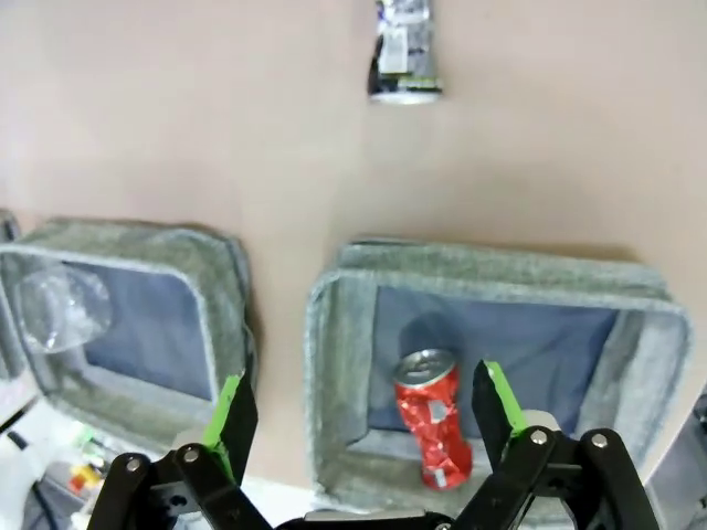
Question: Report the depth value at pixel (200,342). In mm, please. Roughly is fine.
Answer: approximately 382mm

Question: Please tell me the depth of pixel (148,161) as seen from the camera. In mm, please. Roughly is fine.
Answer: approximately 328mm

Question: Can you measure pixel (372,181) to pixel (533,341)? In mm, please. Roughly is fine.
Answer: approximately 186mm

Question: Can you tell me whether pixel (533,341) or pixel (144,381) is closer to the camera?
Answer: pixel (533,341)

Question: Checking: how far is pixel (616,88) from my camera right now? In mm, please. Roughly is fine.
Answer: approximately 235mm

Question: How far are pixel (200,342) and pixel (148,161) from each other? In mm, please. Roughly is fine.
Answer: approximately 183mm

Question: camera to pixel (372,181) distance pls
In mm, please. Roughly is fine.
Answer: approximately 300mm

